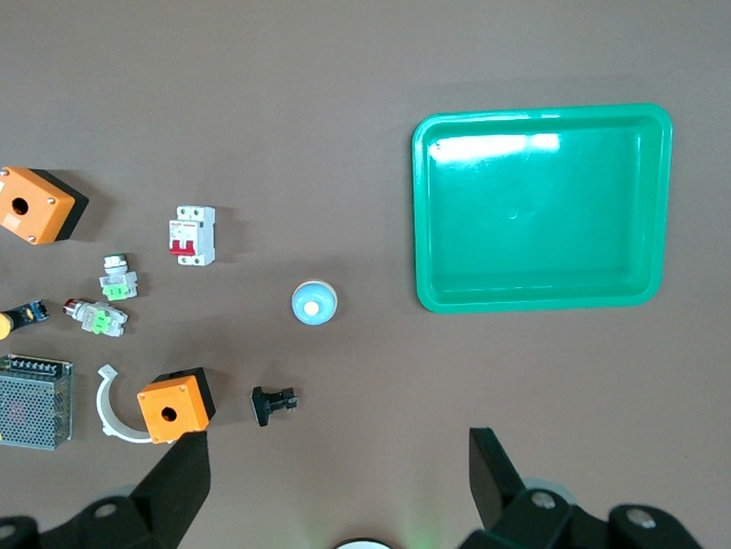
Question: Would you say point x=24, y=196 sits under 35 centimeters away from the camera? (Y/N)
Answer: N

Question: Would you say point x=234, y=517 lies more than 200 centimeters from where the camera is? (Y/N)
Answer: N

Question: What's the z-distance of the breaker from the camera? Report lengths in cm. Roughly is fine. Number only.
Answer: 56

